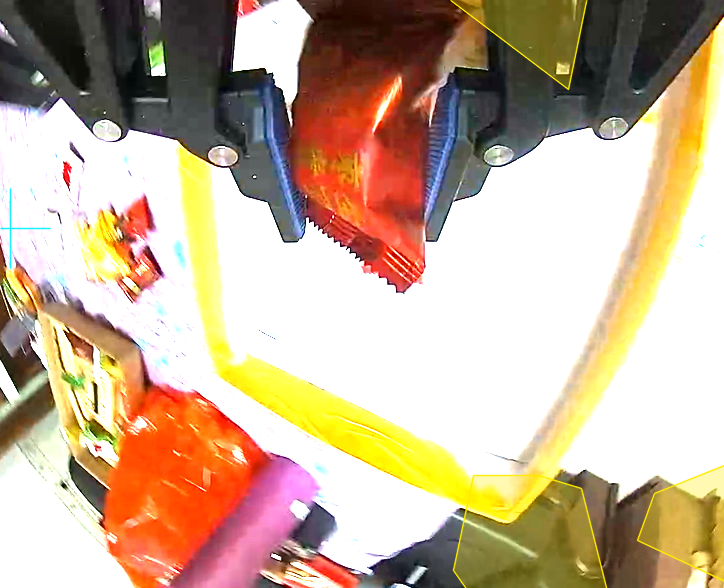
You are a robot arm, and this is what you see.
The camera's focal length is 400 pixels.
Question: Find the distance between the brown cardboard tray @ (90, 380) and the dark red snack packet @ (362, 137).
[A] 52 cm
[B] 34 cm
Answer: [A]

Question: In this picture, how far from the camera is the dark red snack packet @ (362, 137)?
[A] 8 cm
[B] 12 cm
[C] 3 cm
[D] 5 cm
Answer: [A]

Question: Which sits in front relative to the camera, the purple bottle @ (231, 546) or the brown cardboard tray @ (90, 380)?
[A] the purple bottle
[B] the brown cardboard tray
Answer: [A]

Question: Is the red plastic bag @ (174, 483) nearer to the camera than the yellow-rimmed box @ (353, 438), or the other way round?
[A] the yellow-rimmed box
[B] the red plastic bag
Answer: [A]

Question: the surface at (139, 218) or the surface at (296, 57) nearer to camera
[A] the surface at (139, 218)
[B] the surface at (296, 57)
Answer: [B]

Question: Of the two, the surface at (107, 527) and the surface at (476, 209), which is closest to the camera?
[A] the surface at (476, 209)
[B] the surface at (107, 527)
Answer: [A]

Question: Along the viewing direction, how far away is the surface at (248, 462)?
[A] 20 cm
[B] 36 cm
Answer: [B]

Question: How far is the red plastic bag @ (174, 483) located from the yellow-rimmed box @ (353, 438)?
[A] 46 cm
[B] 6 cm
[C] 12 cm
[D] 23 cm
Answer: [D]

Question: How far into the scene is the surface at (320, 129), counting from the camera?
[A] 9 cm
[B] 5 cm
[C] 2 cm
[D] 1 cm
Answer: [A]

